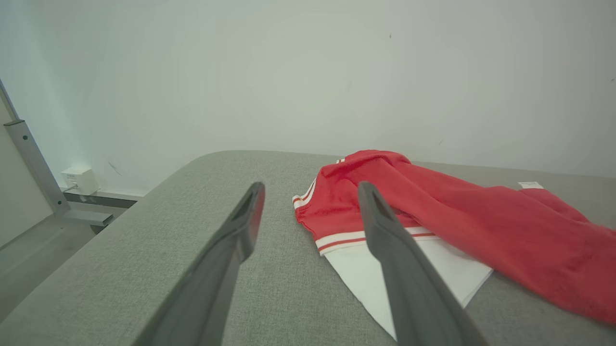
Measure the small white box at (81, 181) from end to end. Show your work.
Real size ≈ 10.5 cm
Opposite edges: (74, 166), (87, 194)
Apparent size = √((87 - 74)² + (194 - 166)²) = 31 px
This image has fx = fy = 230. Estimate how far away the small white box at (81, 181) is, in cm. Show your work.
Depth = focal length · real size / apparent size = 230 · 10.5 / 31 = 77.9 cm
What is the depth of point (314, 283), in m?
0.226
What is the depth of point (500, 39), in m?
0.512
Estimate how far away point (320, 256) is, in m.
0.251
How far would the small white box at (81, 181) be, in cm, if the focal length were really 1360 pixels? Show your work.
Depth = focal length · real size / apparent size = 1360 · 10.5 / 31 = 460.6 cm
